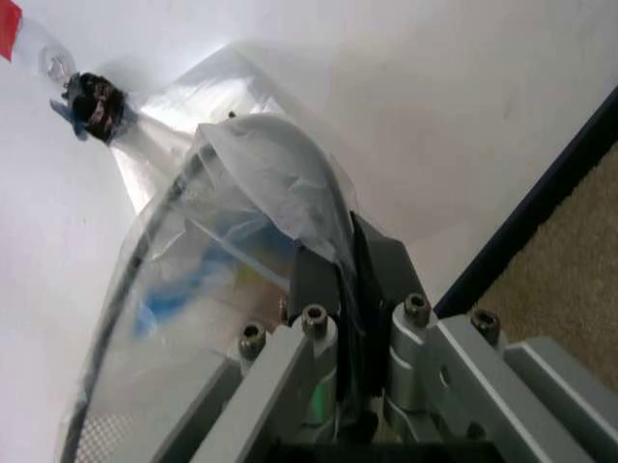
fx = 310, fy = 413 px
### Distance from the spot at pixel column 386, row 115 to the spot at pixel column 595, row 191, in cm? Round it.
around 32 centimeters

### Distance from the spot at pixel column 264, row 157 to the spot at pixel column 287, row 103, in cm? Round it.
around 28 centimeters

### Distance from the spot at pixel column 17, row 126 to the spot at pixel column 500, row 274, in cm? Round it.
around 70 centimeters

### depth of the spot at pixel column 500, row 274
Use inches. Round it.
around 20 inches

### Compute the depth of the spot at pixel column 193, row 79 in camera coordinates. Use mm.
around 364 millimeters

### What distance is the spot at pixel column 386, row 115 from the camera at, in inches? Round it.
around 16 inches

